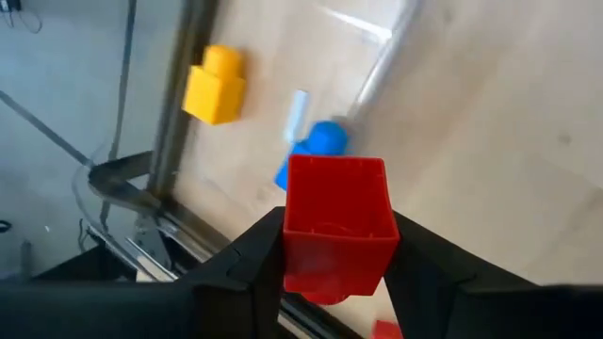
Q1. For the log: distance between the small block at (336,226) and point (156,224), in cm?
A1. 29.5cm

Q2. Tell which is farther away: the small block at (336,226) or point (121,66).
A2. point (121,66)

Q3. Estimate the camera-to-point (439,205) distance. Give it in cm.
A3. 21.9cm

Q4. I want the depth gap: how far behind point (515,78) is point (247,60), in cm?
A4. 7.0cm

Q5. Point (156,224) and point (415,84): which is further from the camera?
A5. point (156,224)

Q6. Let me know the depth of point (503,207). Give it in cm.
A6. 20.2cm

